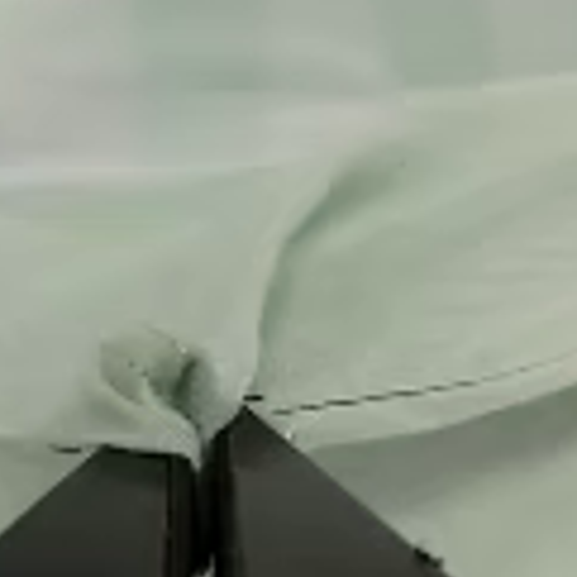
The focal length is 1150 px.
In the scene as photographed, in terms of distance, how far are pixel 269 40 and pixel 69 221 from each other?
7.8cm

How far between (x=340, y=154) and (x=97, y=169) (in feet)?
0.236

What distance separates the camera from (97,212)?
0.297m

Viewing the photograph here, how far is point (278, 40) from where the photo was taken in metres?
0.322

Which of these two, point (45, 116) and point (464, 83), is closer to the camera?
point (45, 116)

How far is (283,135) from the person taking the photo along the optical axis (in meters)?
0.324

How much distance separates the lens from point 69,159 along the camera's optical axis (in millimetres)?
294

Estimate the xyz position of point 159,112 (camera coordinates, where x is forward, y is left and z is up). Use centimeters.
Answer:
(30.6, 3.5, 4.7)

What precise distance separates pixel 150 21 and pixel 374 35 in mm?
70

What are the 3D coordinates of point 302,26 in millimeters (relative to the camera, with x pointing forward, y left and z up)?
(325, -4, 75)

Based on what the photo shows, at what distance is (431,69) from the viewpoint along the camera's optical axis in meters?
0.347

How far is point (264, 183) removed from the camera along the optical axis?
1.046 feet

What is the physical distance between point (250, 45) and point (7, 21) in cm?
6.9

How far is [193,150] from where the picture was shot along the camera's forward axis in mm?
310

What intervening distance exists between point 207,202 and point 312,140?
0.127 feet

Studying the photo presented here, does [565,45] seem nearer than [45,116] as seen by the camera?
No

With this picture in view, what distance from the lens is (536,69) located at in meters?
0.366

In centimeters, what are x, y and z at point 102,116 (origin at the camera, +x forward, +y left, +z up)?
(29.8, 4.9, 4.5)

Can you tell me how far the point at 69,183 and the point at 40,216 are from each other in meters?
0.012

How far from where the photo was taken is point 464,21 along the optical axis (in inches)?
13.85

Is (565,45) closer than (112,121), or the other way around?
(112,121)
